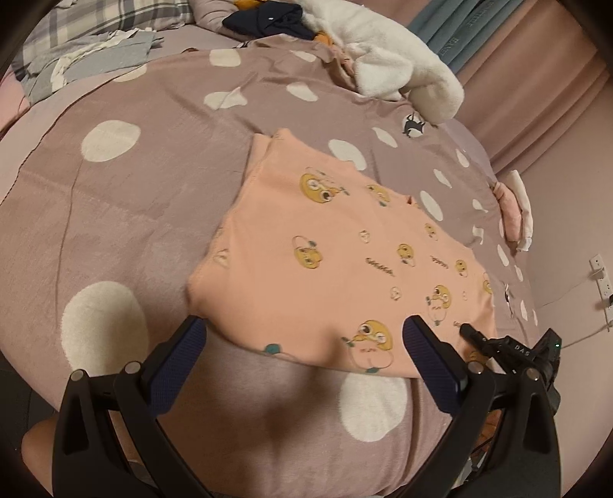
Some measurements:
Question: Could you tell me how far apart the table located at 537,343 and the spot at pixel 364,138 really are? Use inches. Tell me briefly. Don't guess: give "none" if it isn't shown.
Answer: none

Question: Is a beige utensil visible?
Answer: no

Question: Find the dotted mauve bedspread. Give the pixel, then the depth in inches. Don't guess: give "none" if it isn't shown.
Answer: 153,172, 6.2 inches

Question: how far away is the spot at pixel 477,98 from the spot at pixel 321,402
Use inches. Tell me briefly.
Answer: I get 62.9 inches.

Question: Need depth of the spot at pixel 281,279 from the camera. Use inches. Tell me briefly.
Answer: Its depth is about 5.9 inches.

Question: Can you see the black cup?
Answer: no

